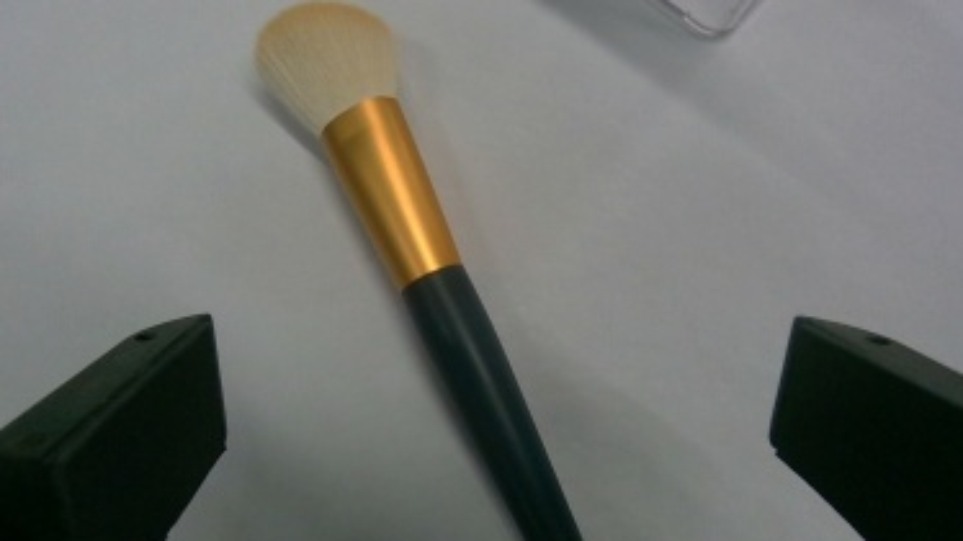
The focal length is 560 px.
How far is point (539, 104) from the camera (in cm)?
15.5
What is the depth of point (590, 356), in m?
0.14
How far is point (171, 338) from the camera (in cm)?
8.0
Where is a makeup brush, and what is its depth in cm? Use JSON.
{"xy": [328, 57], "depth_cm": 13.6}
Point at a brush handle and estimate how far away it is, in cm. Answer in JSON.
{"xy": [451, 320], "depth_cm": 12.7}
